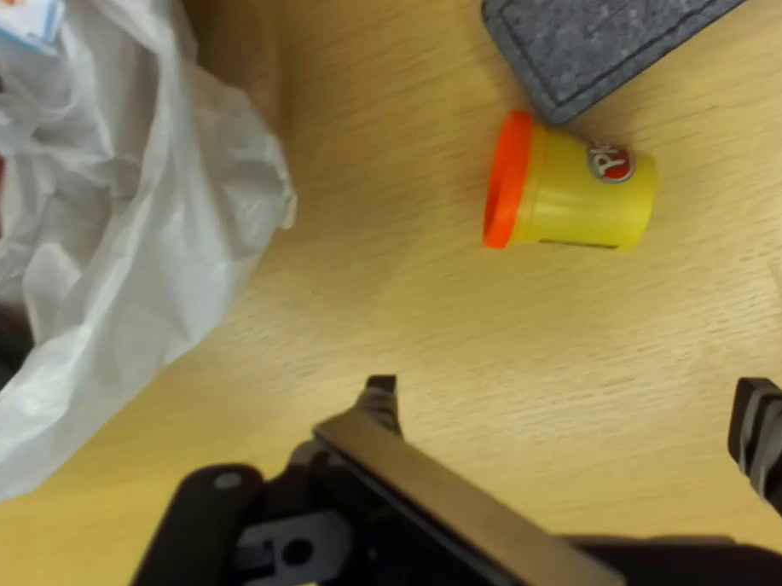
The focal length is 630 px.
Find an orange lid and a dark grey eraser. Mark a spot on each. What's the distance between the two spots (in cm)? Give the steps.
Orange lid: at (512, 150), depth ~ 21.6 cm
Dark grey eraser: at (580, 45), depth ~ 20.8 cm
Difference across the image ~ 3.9 cm
Depth difference = 21.6 - 20.8 = 0.8 cm
Distance = sqrt(difference across the image**2 + depth difference**2) = sqrt(3.9**2 + 0.8**2) = 4.0 cm
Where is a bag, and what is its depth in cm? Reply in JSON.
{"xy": [118, 235], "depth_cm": 20.9}
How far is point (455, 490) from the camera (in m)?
0.097
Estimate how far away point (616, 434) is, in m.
0.322
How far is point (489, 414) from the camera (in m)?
0.328
